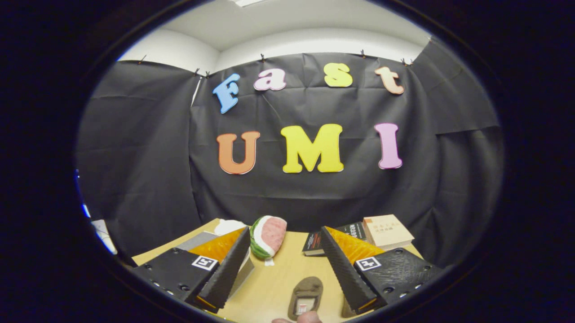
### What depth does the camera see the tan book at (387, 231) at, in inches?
16.4

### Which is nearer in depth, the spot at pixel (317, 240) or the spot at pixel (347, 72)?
spot at pixel (317, 240)

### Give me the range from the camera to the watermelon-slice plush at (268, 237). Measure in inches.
20.1

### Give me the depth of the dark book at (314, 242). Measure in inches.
21.2

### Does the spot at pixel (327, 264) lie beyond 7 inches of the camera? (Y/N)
Y

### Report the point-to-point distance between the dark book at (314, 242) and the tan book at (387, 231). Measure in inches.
12.5

